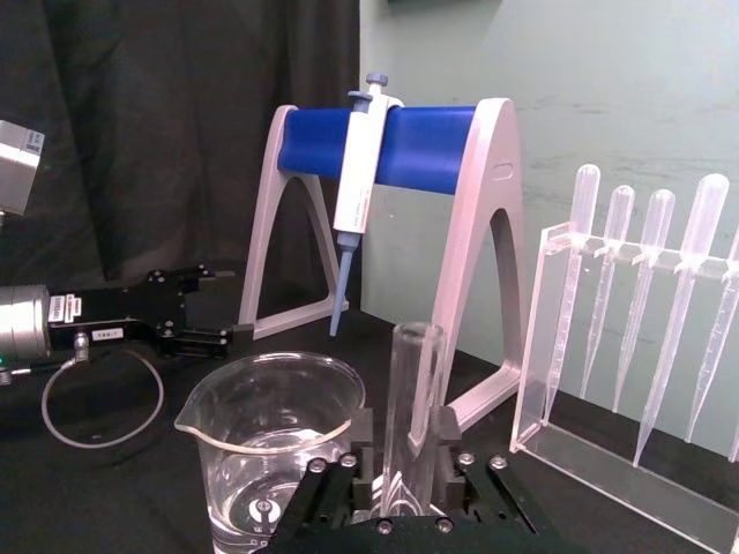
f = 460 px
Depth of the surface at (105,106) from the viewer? ~68.1 cm.
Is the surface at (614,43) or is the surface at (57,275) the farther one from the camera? The surface at (57,275).
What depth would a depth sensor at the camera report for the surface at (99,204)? ~71.5 cm.
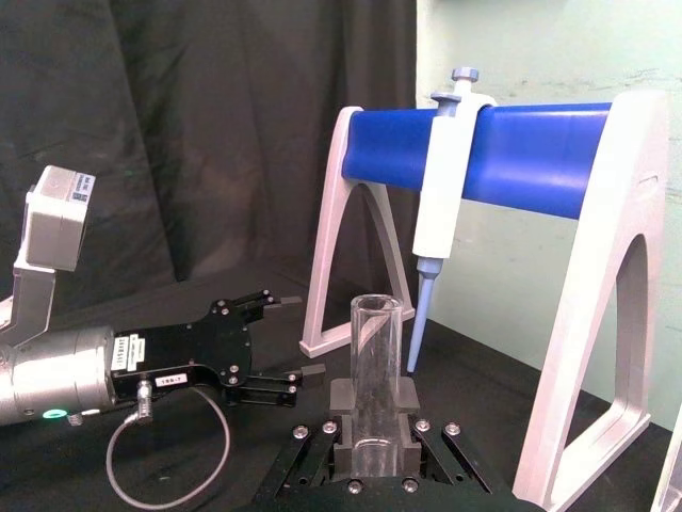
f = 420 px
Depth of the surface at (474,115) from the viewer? ~29.9 cm.
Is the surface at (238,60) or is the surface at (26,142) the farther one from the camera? The surface at (238,60).
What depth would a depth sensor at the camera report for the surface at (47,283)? ~22.7 cm.
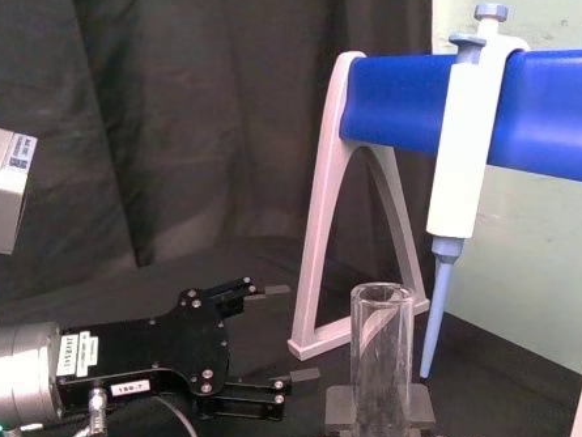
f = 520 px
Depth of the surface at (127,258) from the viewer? ~74.5 cm.
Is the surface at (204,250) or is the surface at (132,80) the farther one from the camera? The surface at (204,250).
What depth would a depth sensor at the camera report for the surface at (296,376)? ~31.8 cm.
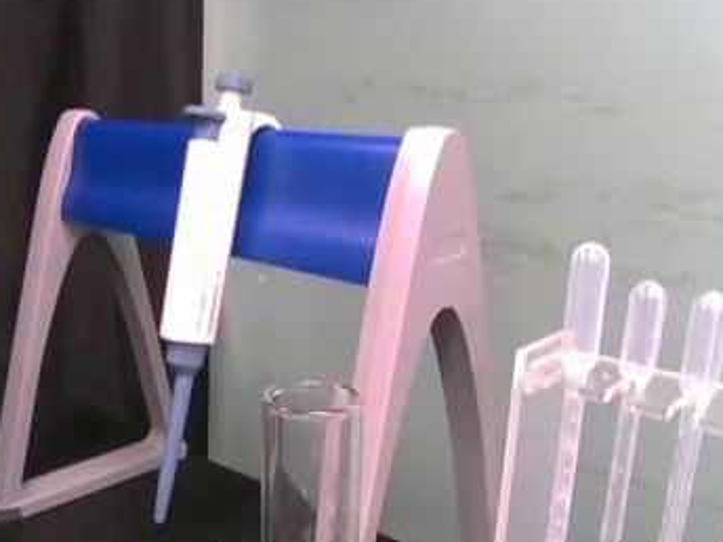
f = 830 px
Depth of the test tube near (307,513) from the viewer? ~13.6 cm.
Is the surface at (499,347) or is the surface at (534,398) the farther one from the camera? The surface at (499,347).
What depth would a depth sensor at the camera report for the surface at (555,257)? ~77.8 cm.
